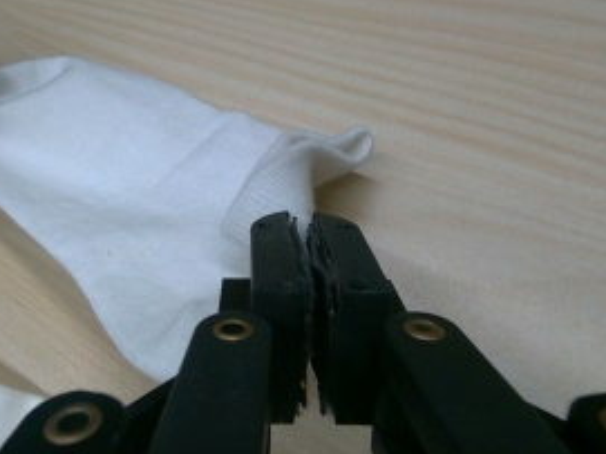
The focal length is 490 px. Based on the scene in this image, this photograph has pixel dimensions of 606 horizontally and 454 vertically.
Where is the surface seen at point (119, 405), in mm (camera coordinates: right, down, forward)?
(-23, 22, 58)

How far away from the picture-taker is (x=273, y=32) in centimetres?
19.2

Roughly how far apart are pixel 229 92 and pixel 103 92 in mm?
49

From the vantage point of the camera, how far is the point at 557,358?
0.122m

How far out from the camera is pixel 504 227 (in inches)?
5.51

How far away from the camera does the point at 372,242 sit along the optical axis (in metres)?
0.142

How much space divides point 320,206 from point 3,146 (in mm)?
116

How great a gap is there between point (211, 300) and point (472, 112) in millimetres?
102

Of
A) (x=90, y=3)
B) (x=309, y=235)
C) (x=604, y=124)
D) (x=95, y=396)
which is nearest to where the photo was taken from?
(x=95, y=396)

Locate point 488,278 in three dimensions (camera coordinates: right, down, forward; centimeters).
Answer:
(4.9, 1.4, 13.3)

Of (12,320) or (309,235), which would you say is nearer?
(309,235)

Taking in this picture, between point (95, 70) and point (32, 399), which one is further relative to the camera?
point (95, 70)

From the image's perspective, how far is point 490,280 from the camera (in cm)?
13.3

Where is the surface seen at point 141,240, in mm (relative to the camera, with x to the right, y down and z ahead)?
(-51, 4, 151)

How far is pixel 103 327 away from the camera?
5.11 inches

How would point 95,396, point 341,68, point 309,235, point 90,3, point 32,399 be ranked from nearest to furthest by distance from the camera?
1. point 95,396
2. point 309,235
3. point 32,399
4. point 341,68
5. point 90,3

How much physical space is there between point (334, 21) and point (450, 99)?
2.31 inches

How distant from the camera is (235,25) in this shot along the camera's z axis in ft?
0.647

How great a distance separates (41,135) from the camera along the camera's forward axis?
16.7 cm

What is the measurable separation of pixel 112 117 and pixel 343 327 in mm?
138

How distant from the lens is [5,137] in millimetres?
165

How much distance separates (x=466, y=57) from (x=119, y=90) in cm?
12.7
